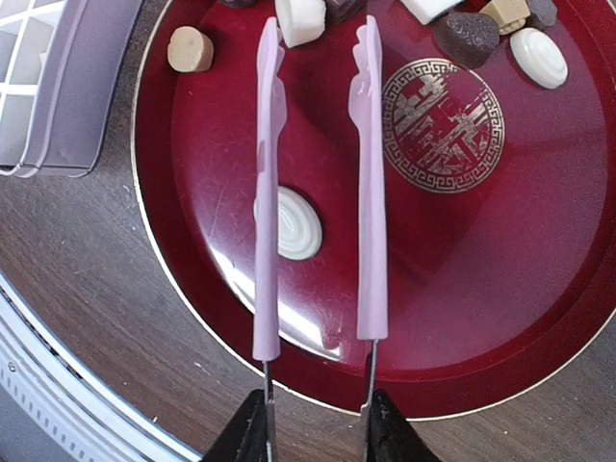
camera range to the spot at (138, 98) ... 13 cm
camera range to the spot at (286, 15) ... 13 cm
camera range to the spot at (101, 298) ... 18 cm
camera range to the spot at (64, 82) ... 12 cm
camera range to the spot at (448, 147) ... 15 cm
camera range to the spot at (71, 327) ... 18 cm
